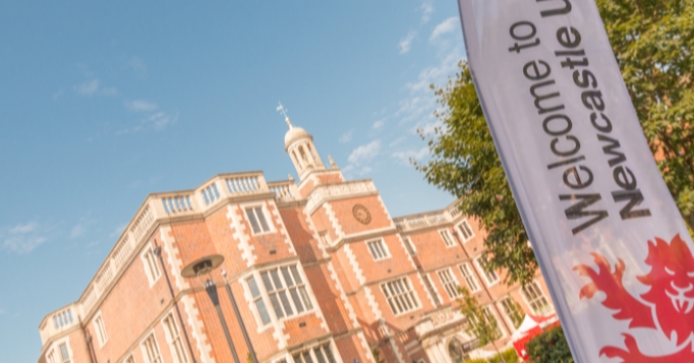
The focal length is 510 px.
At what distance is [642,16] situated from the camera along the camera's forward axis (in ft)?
42.1

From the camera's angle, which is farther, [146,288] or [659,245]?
[146,288]

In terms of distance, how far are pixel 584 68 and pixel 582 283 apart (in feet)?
6.78

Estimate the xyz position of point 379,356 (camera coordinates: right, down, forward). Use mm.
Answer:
(1548, 8516, 24963)

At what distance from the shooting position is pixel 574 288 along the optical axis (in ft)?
14.3

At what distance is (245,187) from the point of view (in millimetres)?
23182

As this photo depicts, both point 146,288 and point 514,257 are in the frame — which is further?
point 146,288

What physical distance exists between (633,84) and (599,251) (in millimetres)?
10226

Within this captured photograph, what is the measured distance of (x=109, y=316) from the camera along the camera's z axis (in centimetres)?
2531

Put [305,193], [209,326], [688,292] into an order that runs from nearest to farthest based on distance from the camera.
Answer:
[688,292] → [209,326] → [305,193]

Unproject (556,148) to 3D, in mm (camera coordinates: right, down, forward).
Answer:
(1906, -298, 4659)

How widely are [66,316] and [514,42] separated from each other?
29724 mm

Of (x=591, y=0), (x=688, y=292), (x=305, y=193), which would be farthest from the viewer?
(x=305, y=193)

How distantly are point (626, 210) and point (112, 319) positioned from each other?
2571 cm

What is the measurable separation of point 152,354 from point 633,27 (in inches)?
859

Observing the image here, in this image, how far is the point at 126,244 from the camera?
23818mm

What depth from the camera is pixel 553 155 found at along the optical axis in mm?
4640

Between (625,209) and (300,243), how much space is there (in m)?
20.9

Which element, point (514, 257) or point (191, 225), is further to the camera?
point (191, 225)

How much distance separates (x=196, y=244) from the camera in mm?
21696

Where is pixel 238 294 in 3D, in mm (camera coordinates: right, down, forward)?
(-4448, 4625, 20863)

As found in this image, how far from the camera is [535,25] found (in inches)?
194

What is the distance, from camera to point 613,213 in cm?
451
